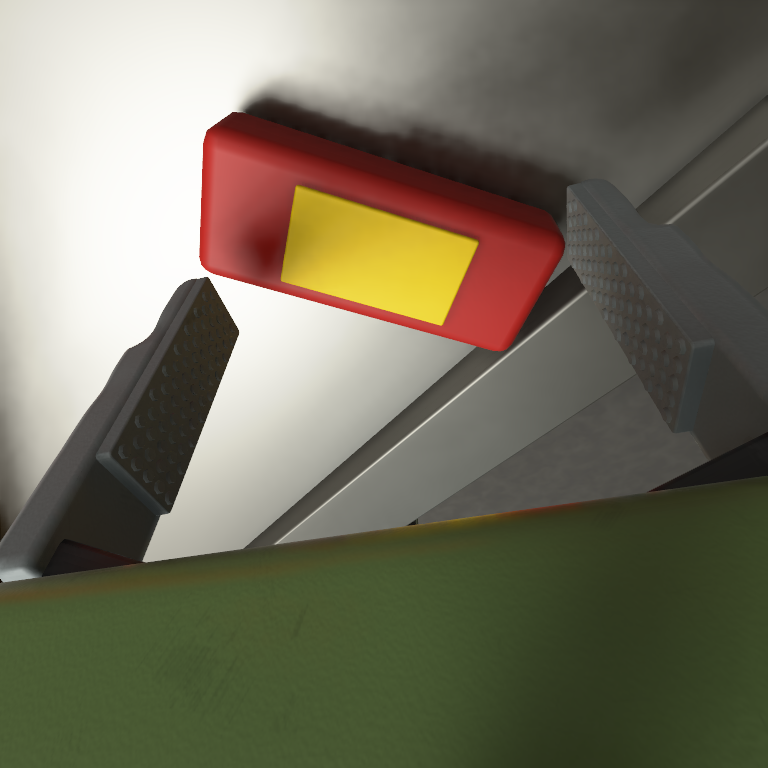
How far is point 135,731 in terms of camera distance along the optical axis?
4.1 cm

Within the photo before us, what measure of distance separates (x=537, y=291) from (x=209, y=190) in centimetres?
11.3

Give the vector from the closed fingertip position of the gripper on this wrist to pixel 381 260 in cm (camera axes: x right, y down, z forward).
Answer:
(-0.1, -0.6, 1.5)

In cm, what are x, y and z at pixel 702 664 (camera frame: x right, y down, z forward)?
(2.3, 2.1, 3.5)

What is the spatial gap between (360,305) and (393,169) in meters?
0.046

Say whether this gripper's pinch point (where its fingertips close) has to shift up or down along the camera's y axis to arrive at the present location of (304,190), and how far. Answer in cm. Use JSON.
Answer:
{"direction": "up", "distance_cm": 2.4}

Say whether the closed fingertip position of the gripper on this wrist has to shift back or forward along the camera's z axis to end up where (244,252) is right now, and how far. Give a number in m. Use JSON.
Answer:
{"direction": "forward", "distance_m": 0.018}

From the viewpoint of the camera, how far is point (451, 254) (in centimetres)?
15.5

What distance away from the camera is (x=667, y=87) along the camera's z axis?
14.9cm

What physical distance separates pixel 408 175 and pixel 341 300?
0.047 metres

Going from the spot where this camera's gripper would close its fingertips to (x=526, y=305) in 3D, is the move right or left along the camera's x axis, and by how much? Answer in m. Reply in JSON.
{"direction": "right", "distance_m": 0.050}

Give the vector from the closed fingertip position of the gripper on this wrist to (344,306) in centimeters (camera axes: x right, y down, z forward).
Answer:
(-1.5, 0.7, 3.0)

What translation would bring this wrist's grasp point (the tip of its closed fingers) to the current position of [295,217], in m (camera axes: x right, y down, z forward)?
(-0.028, -0.018, 0.007)

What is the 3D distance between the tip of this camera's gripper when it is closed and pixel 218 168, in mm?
59

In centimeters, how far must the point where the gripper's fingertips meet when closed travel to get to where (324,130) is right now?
5.9

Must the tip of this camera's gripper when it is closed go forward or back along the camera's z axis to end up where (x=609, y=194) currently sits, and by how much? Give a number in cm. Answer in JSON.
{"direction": "back", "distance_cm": 2.7}

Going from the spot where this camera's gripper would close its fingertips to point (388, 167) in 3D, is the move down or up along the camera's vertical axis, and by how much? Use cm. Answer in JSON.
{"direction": "up", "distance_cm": 3.6}

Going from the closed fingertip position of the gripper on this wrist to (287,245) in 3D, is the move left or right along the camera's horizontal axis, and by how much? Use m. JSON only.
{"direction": "left", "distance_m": 0.032}

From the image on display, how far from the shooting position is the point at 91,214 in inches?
7.31

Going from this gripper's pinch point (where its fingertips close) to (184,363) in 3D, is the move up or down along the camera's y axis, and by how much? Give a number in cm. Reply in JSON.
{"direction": "down", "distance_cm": 3.0}
